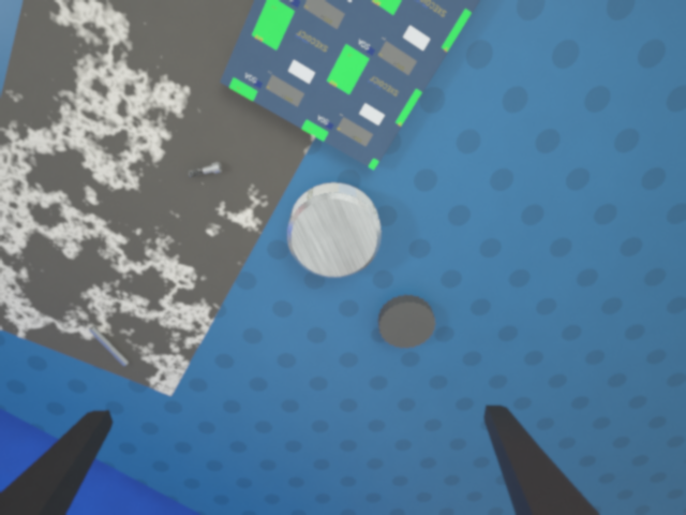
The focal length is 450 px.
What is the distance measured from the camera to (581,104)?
0.388 m

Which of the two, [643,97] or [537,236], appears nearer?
[643,97]

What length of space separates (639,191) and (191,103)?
41.5 centimetres

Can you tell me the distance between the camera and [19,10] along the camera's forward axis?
35.0cm

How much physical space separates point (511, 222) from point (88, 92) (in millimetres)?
395

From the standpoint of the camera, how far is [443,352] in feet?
1.680

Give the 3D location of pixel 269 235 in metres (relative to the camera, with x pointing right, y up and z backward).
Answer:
(-0.072, 0.021, -0.442)

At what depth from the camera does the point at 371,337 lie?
1.644 ft

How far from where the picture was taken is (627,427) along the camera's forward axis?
0.572 m

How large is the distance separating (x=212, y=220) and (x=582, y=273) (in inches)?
14.81

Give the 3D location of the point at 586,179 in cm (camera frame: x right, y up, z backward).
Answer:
(22.6, 7.2, -41.9)

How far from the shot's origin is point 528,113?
0.391 meters

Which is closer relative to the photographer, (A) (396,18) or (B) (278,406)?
(A) (396,18)

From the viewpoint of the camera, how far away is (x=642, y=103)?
0.388 m

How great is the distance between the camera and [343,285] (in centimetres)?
47.0

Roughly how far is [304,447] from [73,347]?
300 mm

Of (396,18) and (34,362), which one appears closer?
(396,18)

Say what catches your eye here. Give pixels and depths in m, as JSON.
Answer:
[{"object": "cap", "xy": [406, 321], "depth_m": 0.474}, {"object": "book", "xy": [344, 64], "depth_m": 0.355}, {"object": "bolt", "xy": [206, 170], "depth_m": 0.402}, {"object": "can", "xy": [333, 231], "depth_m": 0.402}]
